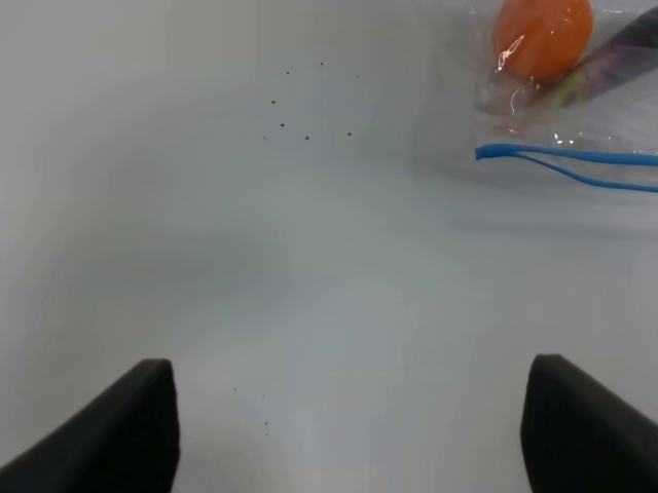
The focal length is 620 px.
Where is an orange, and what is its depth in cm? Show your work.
Location: (540, 35)
Endpoints: (492, 39), (588, 39)
Apparent span = 588 - 492 = 96 px
Physical span ≈ 5.8 cm
Depth = focal length × physical span / apparent span = 620 × 5.8 / 96 = 37.5 cm
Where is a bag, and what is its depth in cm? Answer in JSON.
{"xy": [568, 77], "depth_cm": 40.1}
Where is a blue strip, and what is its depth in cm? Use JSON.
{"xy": [489, 151], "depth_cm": 38.8}
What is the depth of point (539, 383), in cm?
11.5
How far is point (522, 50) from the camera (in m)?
0.389
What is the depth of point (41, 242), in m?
0.361
